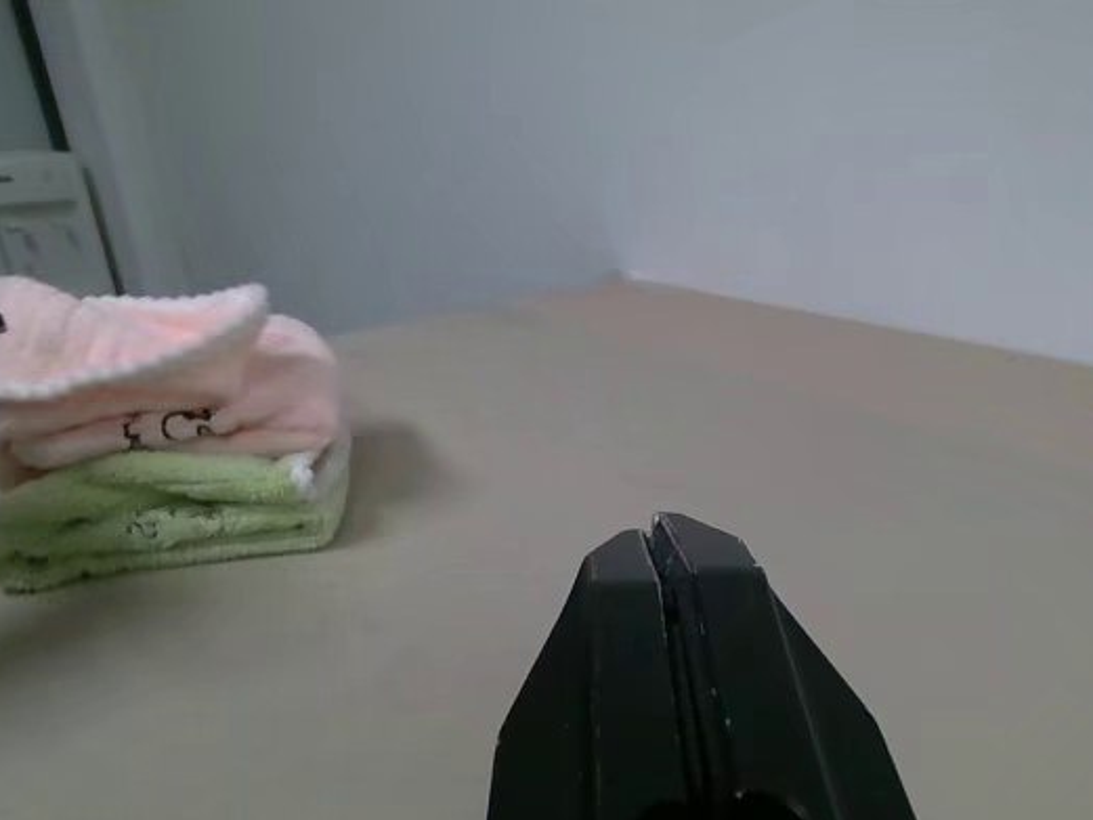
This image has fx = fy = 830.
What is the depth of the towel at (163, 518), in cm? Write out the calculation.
True size ≈ 5.3 cm
Edge pixels: (154, 453), (171, 567)
Apparent size = √((171 - 154)² + (567 - 453)²) = 115 px
Distance = focal length × true size / apparent size = 830 × 5.3 / 115 = 38.3 cm
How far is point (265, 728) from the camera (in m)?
0.269
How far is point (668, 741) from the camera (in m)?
0.061
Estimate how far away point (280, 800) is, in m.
0.241
